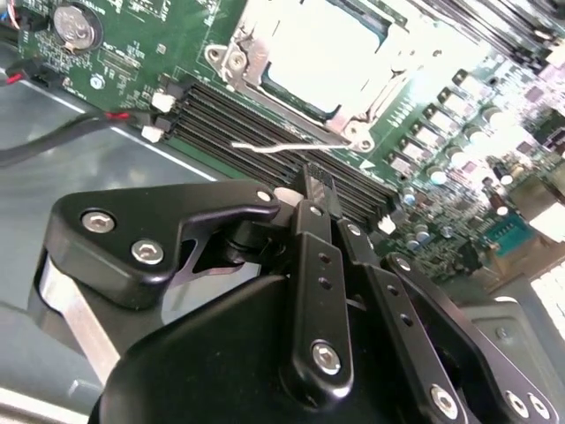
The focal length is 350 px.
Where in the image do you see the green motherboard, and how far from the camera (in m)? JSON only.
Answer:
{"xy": [458, 115], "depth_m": 0.180}

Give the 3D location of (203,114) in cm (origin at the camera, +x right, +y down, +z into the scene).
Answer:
(-4.3, -5.3, 19.3)

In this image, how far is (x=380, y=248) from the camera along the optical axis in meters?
0.242

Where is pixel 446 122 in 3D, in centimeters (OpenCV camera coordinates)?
(8.4, -4.5, 17.7)

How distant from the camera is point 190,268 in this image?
0.100m

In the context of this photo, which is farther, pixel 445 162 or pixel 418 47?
pixel 445 162

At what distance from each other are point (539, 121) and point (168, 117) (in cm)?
19.4

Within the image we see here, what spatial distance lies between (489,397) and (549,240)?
158mm

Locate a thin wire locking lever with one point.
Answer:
[273, 148]

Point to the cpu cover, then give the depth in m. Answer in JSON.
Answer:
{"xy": [250, 66], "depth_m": 0.173}

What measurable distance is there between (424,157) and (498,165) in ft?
0.135

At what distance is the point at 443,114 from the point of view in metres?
0.175

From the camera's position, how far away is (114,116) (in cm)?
17.4

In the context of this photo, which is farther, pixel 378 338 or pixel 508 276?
pixel 508 276

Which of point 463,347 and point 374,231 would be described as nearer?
point 463,347

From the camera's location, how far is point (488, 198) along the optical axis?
20.9 cm

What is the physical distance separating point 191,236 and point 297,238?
3.0 cm

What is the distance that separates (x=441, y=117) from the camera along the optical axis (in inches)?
6.93

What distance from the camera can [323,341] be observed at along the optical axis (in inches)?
2.65

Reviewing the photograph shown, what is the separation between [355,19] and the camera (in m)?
0.154
